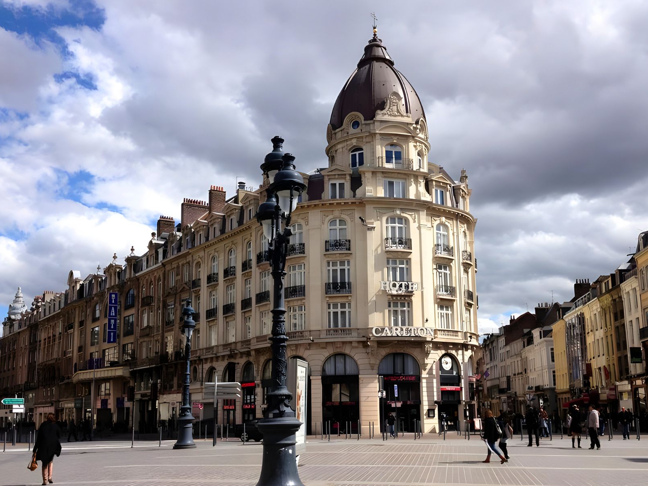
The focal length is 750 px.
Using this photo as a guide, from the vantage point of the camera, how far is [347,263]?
48164 millimetres

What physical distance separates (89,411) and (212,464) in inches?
2326

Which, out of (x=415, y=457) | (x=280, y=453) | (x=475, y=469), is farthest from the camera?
(x=415, y=457)

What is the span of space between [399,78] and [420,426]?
926 inches

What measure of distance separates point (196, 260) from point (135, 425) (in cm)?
1784

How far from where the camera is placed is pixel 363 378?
151 ft

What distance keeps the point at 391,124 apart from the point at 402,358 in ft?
50.3

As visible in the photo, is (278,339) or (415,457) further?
(415,457)

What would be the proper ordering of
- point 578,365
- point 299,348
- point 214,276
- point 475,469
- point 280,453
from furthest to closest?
point 578,365, point 214,276, point 299,348, point 475,469, point 280,453

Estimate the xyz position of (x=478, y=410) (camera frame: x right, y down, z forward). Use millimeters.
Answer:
(11189, 12067, 53874)

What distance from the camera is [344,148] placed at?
51.1 metres

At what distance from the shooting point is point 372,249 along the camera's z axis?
157 ft

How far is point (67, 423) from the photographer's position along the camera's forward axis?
8017cm

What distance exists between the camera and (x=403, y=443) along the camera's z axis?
106 feet

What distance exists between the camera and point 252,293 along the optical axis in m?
52.6

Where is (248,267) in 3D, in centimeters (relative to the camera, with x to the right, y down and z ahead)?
(-534, 176, 5325)

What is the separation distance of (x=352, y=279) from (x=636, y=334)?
25.8 meters

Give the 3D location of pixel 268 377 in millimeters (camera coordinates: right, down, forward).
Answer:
(-3671, 8947, 49978)

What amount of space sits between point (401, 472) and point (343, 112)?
121 ft

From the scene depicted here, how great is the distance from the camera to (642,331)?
5589 cm

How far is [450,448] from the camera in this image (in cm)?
2759

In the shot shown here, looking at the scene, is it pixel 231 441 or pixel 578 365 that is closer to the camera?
pixel 231 441

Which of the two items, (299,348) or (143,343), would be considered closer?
(299,348)
